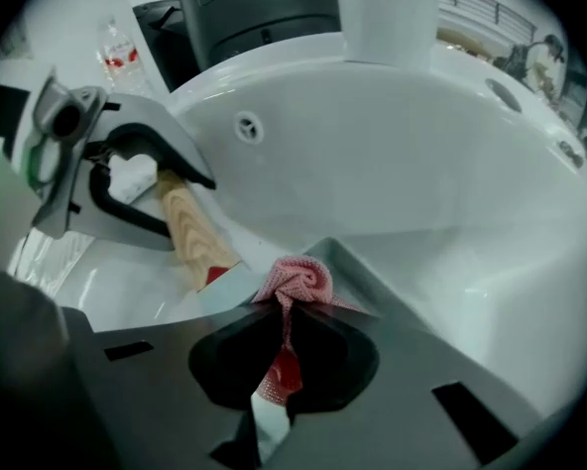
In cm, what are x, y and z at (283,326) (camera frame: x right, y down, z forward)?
(-0.7, 6.8, 10.2)

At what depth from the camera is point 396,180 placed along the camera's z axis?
71 millimetres

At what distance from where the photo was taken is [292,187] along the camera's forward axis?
11.3cm

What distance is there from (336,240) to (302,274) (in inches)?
1.36

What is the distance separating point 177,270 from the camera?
0.492 feet

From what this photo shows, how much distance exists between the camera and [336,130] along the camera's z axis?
0.066 metres

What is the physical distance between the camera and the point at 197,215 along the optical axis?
10.3cm

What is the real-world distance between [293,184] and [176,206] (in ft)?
0.318

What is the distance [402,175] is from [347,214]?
0.047 meters

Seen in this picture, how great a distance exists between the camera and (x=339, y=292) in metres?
0.119

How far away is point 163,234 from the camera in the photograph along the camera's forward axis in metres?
0.098

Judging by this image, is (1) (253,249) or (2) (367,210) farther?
(1) (253,249)

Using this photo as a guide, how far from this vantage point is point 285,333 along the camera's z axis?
103 millimetres

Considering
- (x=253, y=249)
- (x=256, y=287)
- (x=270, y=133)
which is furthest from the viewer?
(x=253, y=249)

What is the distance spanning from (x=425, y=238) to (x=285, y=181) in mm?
113

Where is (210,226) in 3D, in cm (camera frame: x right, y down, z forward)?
(-6.2, -0.6, 10.4)

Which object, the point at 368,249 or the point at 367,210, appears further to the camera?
the point at 368,249
